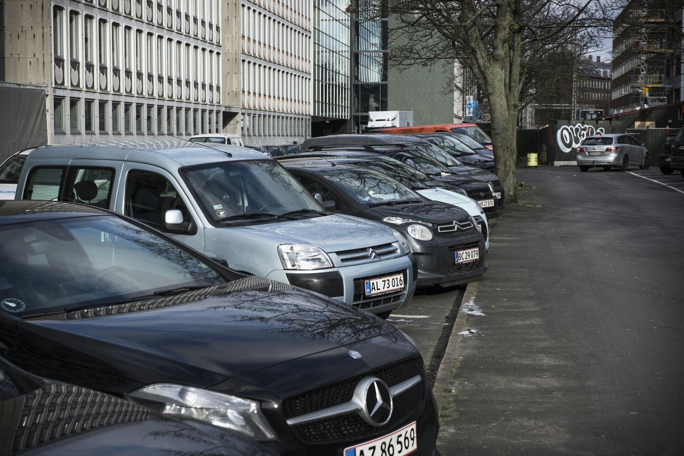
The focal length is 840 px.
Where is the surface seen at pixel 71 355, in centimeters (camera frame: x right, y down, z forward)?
(-114, 54, 353)

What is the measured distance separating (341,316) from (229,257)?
3159 millimetres

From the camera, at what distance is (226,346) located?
3533mm

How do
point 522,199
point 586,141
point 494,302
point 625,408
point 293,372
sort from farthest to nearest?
1. point 586,141
2. point 522,199
3. point 494,302
4. point 625,408
5. point 293,372

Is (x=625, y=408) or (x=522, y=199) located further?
(x=522, y=199)

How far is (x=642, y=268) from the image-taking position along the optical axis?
38.2ft

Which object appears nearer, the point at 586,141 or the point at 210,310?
the point at 210,310

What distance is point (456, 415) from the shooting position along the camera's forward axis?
17.8 feet

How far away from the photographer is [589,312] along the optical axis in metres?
8.67

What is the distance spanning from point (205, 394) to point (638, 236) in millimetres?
13553

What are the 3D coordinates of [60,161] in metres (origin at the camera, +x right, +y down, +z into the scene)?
(-2.72, -0.65, 8.08)

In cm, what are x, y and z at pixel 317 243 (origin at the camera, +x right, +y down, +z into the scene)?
(-20, 13, 708)

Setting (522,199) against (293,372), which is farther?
(522,199)

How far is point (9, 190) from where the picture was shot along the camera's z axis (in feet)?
44.6

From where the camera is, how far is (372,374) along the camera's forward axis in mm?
3572

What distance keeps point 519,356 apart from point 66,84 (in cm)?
3517

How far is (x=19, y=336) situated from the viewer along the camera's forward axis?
12.3ft

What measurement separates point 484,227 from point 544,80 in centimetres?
4096

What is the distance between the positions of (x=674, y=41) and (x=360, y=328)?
39.3 metres

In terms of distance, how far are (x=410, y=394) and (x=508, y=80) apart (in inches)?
892

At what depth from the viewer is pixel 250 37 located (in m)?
65.8

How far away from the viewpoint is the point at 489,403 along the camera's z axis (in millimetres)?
5656

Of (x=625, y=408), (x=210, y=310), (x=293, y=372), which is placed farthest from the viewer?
(x=625, y=408)
